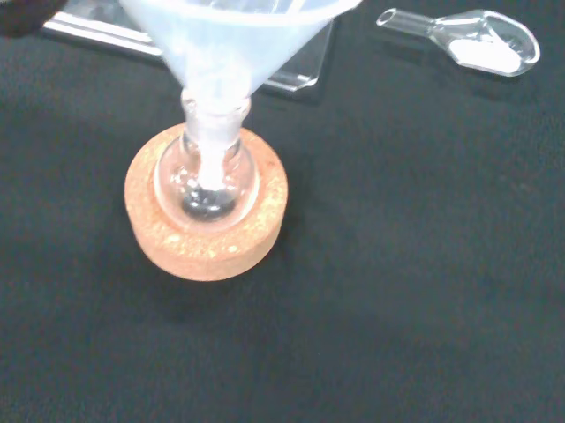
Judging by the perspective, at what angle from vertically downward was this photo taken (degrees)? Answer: 28°
